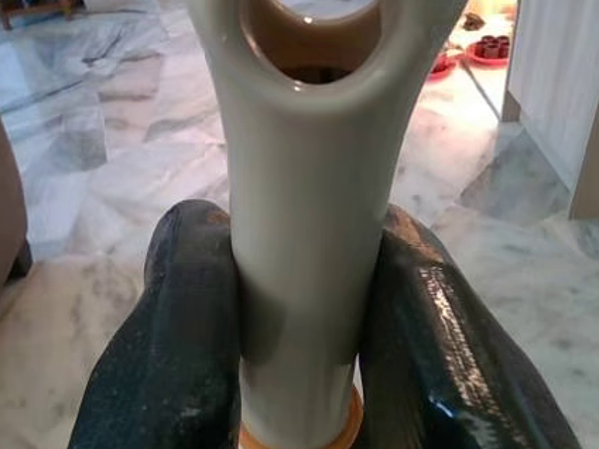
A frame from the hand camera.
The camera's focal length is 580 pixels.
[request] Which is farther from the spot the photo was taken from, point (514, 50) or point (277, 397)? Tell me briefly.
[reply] Looks like point (514, 50).
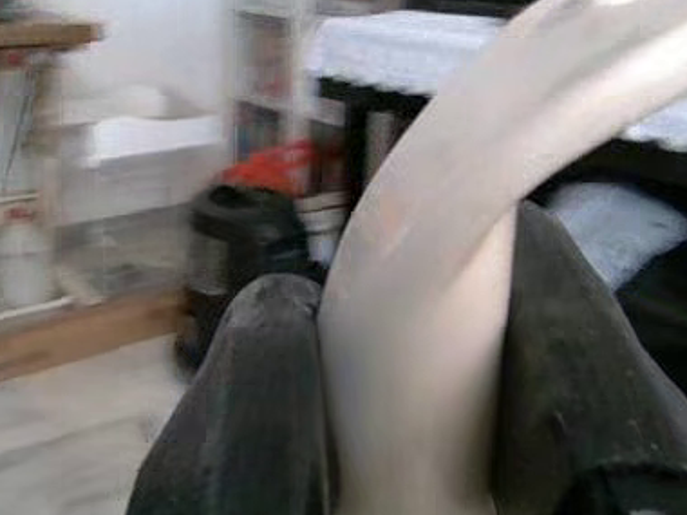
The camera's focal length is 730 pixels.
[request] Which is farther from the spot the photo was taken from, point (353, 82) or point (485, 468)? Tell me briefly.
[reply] Looks like point (353, 82).
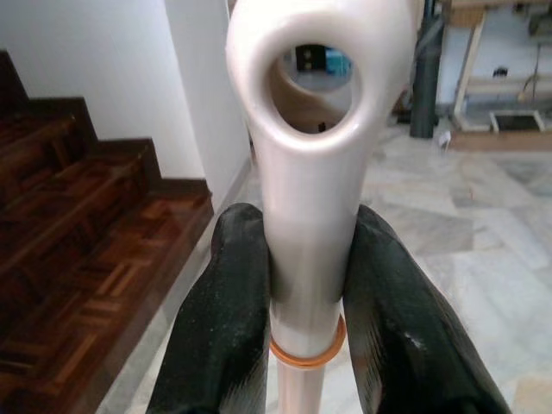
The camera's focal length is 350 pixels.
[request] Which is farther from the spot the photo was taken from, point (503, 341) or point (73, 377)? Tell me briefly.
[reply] Looks like point (503, 341).
